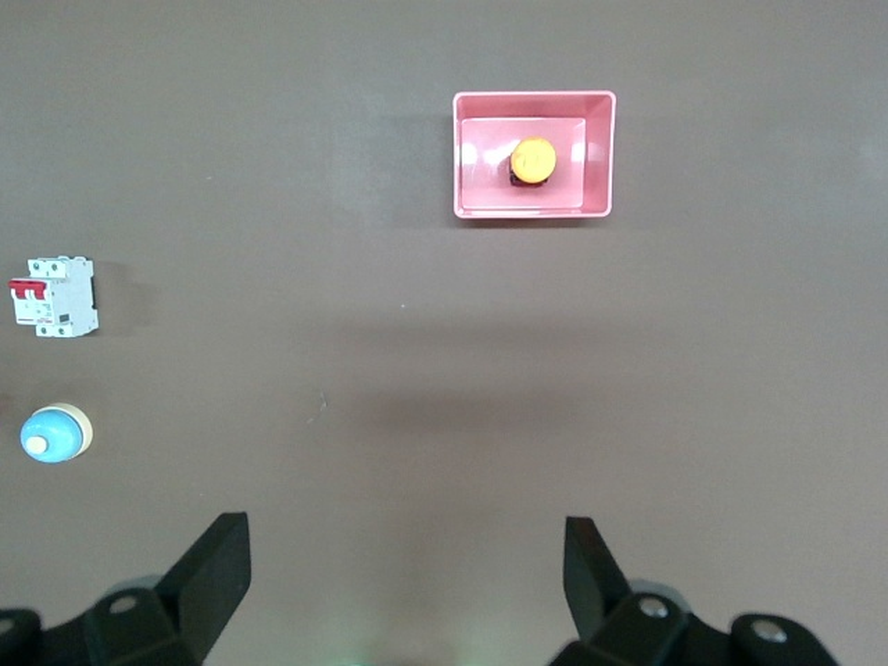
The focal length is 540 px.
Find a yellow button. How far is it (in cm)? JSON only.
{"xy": [534, 153], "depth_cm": 47.1}
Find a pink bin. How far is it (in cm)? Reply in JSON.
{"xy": [575, 118], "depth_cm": 53.2}
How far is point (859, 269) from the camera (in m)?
0.575
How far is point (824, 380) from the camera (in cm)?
60.0
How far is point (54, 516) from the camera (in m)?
0.625
